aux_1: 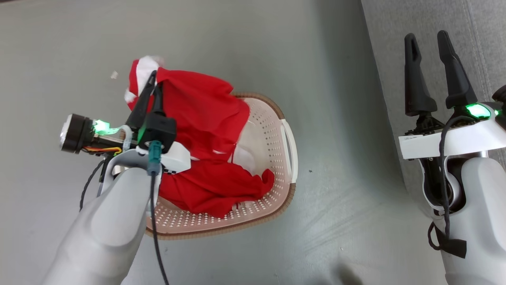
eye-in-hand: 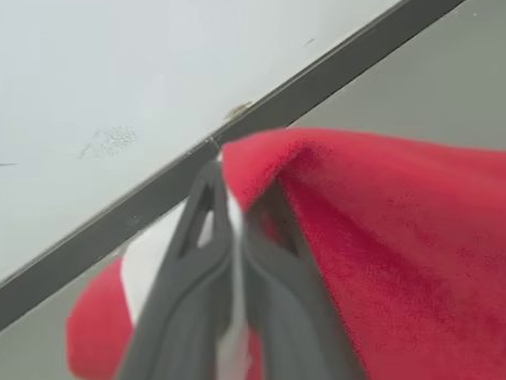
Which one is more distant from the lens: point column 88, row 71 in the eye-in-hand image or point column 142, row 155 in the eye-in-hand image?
Point column 142, row 155 in the eye-in-hand image lies farther out.
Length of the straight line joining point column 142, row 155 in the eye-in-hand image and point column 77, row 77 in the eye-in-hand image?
Somewhere around 9.6 cm.
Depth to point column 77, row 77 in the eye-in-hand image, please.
Its depth is about 36.6 cm.
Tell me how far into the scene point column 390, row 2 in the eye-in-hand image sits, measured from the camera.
Point column 390, row 2 in the eye-in-hand image sits about 45.0 cm away.
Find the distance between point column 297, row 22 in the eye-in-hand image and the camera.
That's 41.9 cm.
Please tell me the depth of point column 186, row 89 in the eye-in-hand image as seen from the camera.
The depth is 41.6 cm.
